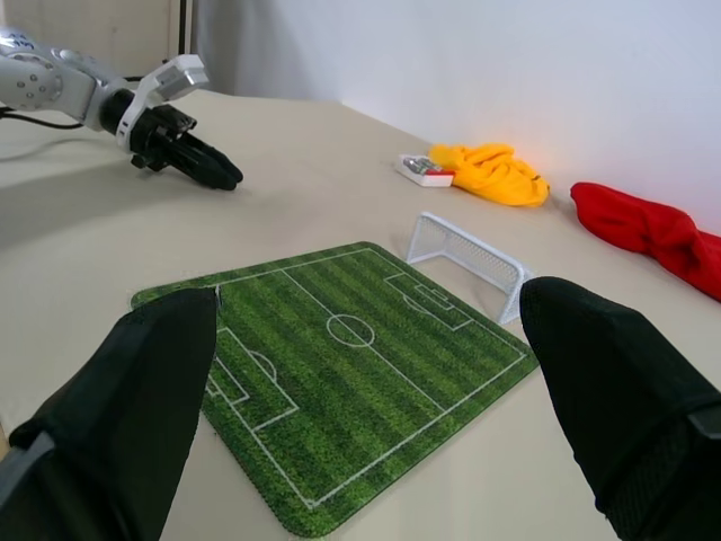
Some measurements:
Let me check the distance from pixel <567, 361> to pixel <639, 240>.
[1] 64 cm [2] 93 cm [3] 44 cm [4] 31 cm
1
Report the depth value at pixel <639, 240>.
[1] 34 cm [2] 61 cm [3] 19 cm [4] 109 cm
2
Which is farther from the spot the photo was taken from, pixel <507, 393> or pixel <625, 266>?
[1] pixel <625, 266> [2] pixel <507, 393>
1
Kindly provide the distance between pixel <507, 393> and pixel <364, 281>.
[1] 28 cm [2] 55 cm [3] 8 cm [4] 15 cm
4
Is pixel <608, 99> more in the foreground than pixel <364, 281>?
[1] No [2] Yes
1
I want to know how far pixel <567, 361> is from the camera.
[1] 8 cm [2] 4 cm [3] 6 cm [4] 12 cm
1
